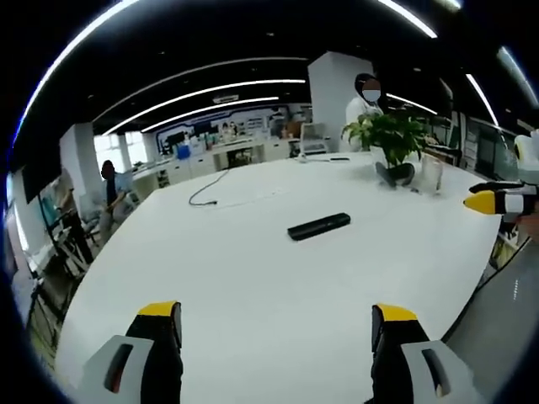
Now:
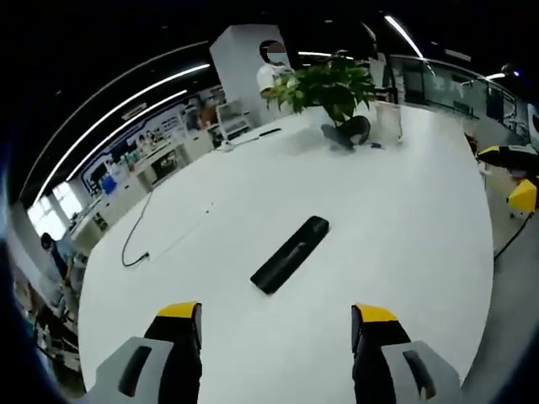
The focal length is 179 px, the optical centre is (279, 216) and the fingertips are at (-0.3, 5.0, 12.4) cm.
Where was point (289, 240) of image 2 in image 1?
[322, 218]
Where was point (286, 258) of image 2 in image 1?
[317, 227]
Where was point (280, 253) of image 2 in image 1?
[314, 223]
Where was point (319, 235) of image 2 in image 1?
[341, 223]
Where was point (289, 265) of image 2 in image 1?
[316, 230]
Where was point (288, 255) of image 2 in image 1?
[318, 226]
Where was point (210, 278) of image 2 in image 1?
[260, 225]
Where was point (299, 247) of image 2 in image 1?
[327, 224]
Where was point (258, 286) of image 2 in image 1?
[291, 235]
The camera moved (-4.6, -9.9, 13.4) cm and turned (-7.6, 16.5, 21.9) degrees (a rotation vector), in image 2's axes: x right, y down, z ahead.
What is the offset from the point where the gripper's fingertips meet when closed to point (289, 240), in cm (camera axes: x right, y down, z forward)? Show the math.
In image 1: (322, 218)
Lens distortion: small
Without the rotation = (322, 218) rotated by (7.6, -16.5, -21.9) degrees = (264, 189)
Disparity in y = 189 - 240 = -51 px
Pixels from centre = 189 - 216 = -27 px
Depth = (focal length * move down - pixels from centre * move ahead) / disparity = (179 * (-9.9) - (-27) * 13.4) / (-51) = (-1772.1 - (-361.8)) / (-51) = -1410.3 / (-51) = 27.7 cm
Right of the camera = (x - centre x) * depth / focal length = (289 - 279) * 27.7 / 179 = 1.5 cm
Down from the camera = (y - centre y) * depth / focal length = (240 - 216) * 27.7 / 179 = 3.7 cm
Offset = (right, down, depth) - fingertips = (1.5, 3.7, 27.7) - (-0.3, 5.0, 12.4) = (1.8, -1.3, 15.3) cm
Between the fingers? no
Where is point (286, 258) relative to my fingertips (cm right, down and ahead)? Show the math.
In image 1: (317, 227)
Lens distortion: small
Without the rotation = (317, 227) rotated by (7.6, -16.5, -21.9) degrees = (263, 199)
Disparity in y = 199 - 258 = -59 px
Pixels from centre = 199 - 216 = -17 px
Depth = (focal length * move down - pixels from centre * move ahead) / disparity = (179 * (-9.9) - (-17) * 13.4) / (-59) = (-1772.1 - (-227.8)) / (-59) = -1544.3 / (-59) = 26.2 cm
Right of the camera: about 1.1 cm
Down from the camera: about 6.4 cm
Offset = (right, down, depth) - fingertips = (1.1, 6.4, 26.2) - (-0.3, 5.0, 12.4) = (1.4, 1.4, 13.8) cm
Between the fingers? no
